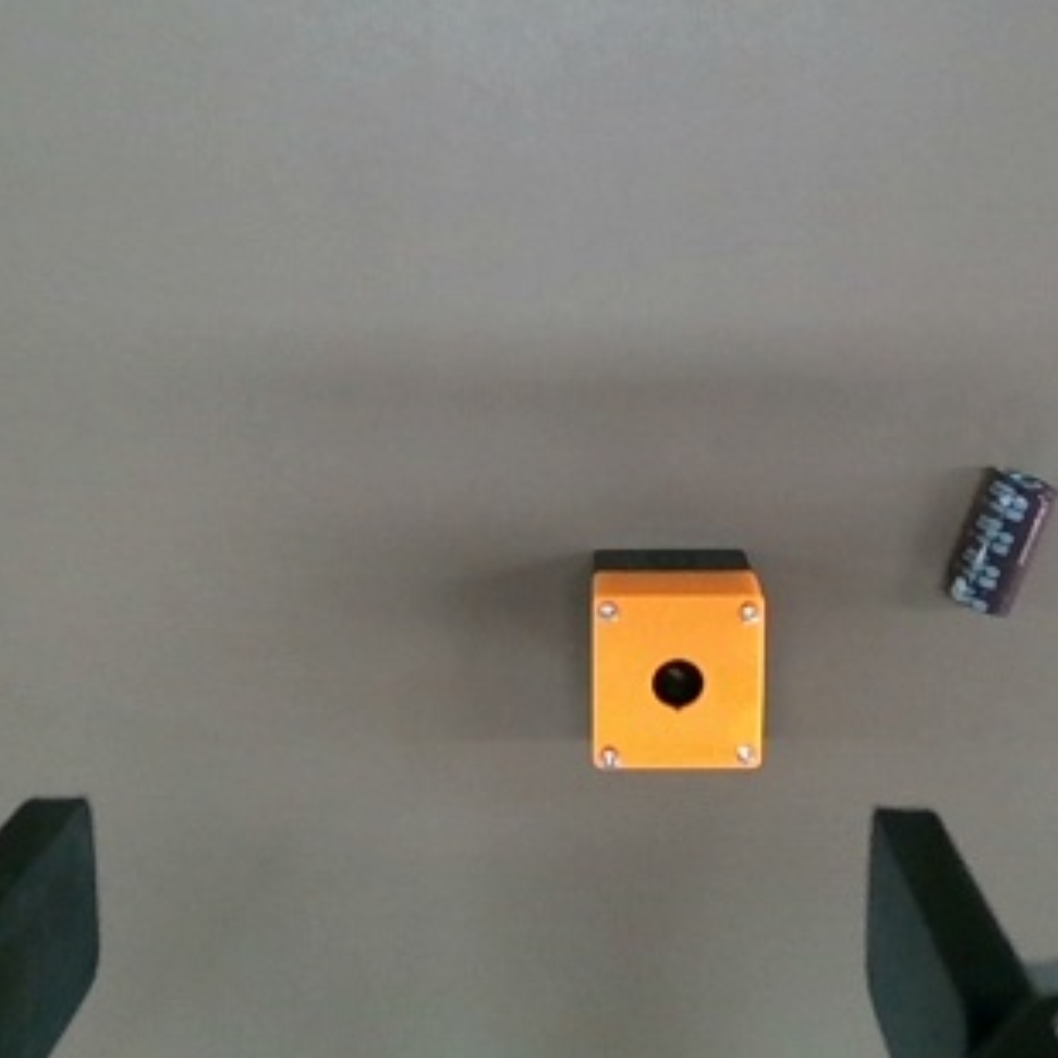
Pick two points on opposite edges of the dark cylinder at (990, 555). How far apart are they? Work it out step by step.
Actual size ~ 6.6 cm
Endpoints: (969, 610), (1024, 473)
Size in the image = sqrt((1024 - 969)**2 + (610 - 473)**2) = 148 px
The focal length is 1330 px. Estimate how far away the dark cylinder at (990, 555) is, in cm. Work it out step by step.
Distance = focal length * actual size / size in the image = 1330 * 6.6 / 148 = 59.3 cm
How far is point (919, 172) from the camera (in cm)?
57.9
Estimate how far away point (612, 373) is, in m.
0.59
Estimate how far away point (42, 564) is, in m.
0.61
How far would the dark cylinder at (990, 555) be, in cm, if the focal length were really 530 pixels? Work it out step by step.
Distance = focal length * actual size / size in the image = 530 * 6.6 / 148 = 23.6 cm
